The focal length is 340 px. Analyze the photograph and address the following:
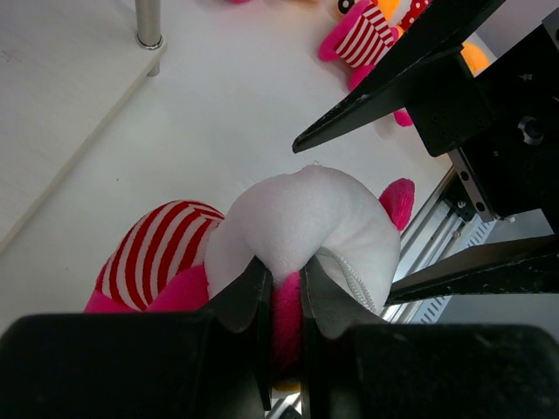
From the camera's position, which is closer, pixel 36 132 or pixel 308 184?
pixel 308 184

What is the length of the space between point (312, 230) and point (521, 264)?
3.68 inches

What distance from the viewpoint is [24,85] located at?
13.86 inches

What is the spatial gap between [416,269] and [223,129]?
370mm

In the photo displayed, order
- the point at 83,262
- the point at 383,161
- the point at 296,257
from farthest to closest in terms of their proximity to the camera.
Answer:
the point at 383,161 → the point at 83,262 → the point at 296,257

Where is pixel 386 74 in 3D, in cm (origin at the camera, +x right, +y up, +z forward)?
(4.8, 6.3, 15.8)

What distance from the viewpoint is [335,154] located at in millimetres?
535

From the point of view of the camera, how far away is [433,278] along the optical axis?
166 mm

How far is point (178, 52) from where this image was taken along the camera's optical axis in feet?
1.578

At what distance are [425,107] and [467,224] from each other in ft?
1.553

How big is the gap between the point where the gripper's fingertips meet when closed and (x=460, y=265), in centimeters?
8.8

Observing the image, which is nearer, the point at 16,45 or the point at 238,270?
the point at 238,270

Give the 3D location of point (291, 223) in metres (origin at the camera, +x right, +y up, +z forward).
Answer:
(0.003, -0.005, 0.121)

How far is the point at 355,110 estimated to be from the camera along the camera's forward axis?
0.170m

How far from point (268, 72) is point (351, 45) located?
132 millimetres

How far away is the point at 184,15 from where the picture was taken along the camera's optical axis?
49.5cm

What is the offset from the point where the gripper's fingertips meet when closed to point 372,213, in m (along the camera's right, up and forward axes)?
(0.038, 0.018, 0.001)

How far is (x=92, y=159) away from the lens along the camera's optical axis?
41.9cm

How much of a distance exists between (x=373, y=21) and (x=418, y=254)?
367 millimetres

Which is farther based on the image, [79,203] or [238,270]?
[79,203]

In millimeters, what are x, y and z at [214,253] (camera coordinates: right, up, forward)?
(-29, -18, 140)

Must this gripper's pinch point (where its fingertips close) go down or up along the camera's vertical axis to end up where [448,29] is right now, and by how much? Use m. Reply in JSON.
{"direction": "up", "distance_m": 0.094}

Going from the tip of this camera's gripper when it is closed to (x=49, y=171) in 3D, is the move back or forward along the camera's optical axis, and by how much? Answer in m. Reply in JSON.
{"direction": "forward", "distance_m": 0.196}

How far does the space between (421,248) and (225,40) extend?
448mm

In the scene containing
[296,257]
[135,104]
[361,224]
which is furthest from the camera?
[135,104]

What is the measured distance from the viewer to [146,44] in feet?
1.307

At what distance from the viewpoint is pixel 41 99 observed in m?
0.355
